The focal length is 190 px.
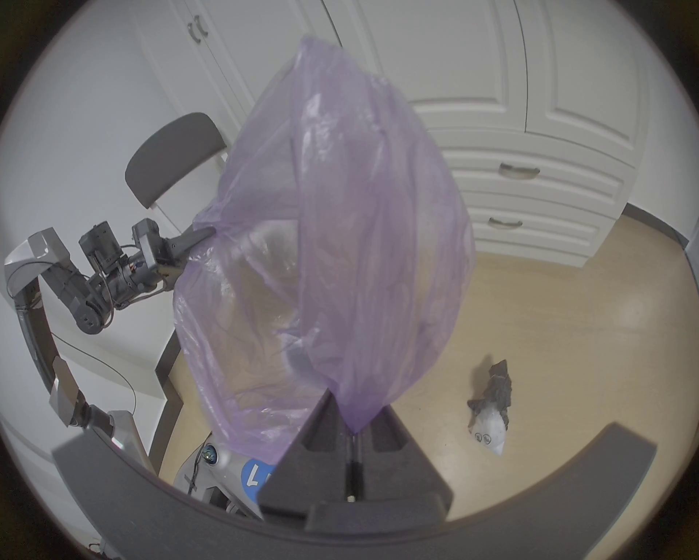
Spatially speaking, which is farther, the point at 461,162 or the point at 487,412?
the point at 461,162

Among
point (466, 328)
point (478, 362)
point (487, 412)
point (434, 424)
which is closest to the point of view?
point (487, 412)

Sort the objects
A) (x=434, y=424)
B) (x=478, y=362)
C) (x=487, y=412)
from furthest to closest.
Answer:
1. (x=478, y=362)
2. (x=434, y=424)
3. (x=487, y=412)

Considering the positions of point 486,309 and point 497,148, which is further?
point 486,309

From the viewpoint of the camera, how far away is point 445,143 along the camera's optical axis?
0.383 m

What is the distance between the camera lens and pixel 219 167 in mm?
726

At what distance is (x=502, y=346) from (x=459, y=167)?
0.514m

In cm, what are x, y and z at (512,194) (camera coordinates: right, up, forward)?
(46.1, 24.3, 39.8)

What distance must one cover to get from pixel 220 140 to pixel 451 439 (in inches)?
46.35

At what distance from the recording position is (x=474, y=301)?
541 millimetres

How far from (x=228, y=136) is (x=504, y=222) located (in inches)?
41.47

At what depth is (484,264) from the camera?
60.0cm

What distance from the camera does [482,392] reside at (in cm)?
39.1

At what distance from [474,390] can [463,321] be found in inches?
8.10

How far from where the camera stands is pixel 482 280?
1.874 feet

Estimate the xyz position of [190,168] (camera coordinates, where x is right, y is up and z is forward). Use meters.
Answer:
(-0.579, 0.409, 0.496)

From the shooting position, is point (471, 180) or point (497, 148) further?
point (471, 180)

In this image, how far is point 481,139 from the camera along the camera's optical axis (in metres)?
0.333

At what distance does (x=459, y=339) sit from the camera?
1.619 ft

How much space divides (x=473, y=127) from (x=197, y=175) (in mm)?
1256

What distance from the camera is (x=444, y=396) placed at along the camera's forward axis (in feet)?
1.387

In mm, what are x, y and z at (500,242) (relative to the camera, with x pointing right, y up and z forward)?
(537, 135, 555)

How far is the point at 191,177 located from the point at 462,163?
1.253 meters
